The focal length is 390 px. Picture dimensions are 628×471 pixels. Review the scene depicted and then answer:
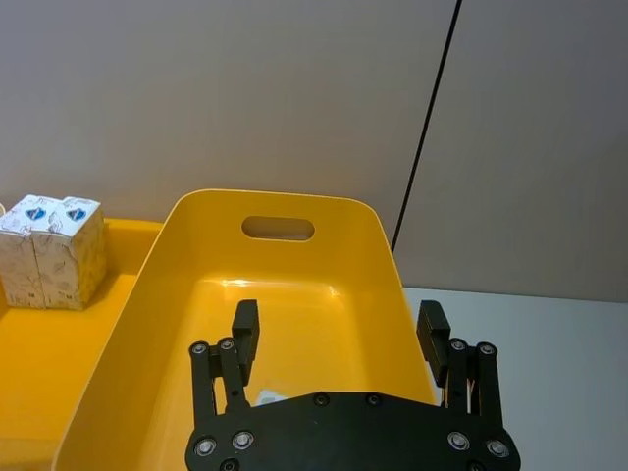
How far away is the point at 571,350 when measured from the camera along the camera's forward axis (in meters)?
0.43

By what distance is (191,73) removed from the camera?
0.34 metres

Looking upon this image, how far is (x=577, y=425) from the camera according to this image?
36.1cm

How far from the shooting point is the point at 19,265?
354 mm

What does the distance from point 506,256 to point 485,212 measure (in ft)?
0.25

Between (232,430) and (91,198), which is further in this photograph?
(91,198)

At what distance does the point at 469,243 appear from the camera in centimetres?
44.9

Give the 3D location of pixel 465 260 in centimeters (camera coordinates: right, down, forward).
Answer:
(18.1, 3.0, 46.4)

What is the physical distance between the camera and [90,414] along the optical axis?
214 millimetres

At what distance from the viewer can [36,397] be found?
0.32 m

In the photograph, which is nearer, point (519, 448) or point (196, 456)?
point (196, 456)

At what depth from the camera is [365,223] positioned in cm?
40.9

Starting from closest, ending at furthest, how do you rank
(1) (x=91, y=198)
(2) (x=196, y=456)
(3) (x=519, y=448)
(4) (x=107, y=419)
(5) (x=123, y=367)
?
(2) (x=196, y=456)
(4) (x=107, y=419)
(5) (x=123, y=367)
(3) (x=519, y=448)
(1) (x=91, y=198)

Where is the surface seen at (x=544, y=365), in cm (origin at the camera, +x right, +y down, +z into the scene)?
(24.6, 14.0, 41.1)

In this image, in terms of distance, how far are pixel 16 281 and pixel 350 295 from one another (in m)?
0.34

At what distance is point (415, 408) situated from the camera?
118mm

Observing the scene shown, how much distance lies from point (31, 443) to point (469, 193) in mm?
416

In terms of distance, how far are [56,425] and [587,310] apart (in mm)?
588

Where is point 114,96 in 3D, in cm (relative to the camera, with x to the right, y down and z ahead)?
(-18.5, -12.7, 35.1)

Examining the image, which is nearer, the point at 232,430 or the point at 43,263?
the point at 232,430

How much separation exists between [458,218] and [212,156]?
273 millimetres

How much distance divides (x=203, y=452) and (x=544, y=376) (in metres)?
0.41

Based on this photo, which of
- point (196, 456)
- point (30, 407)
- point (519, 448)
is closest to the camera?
point (196, 456)
